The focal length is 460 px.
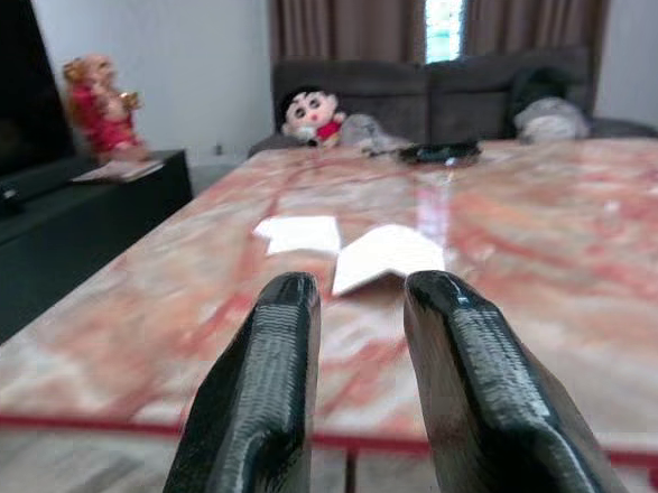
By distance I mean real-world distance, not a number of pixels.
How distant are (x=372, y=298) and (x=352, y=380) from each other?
0.110 m

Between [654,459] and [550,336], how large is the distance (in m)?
0.105

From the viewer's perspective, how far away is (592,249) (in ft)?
1.523

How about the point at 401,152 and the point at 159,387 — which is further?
the point at 401,152

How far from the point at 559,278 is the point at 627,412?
0.556 feet

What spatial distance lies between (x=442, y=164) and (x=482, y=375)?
826 mm

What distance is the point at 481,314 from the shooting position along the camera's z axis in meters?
0.072

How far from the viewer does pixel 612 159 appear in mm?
853

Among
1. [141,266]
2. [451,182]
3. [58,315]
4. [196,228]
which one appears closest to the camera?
[58,315]

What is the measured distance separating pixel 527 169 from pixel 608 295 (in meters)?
0.473

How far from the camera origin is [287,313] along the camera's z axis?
7.4 cm

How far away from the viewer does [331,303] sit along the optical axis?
1.303ft

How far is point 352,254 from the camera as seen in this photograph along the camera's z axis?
1.484 ft

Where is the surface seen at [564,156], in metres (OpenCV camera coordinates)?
(0.456, -0.176, 0.881)

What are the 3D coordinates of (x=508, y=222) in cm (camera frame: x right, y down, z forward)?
(21.5, -2.9, 54.6)

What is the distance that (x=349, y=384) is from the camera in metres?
0.299

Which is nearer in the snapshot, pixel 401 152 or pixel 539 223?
pixel 539 223

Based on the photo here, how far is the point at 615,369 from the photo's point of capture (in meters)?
0.295

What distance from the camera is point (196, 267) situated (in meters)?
0.487

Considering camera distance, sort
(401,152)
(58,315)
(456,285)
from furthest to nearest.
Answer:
(401,152) → (58,315) → (456,285)

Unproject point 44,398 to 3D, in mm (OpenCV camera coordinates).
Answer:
(-196, 104, 307)

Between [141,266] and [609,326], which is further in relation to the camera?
[141,266]

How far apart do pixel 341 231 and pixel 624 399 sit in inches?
13.58
